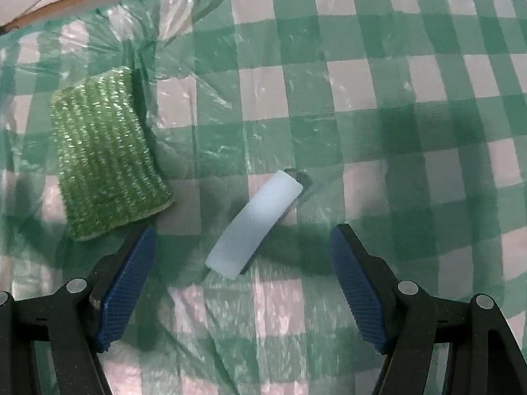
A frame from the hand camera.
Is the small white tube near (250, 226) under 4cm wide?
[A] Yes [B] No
A
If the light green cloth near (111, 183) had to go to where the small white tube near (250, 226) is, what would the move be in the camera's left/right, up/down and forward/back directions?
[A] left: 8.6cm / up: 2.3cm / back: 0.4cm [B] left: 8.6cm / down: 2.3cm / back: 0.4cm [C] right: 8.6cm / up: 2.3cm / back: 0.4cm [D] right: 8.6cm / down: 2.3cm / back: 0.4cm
D
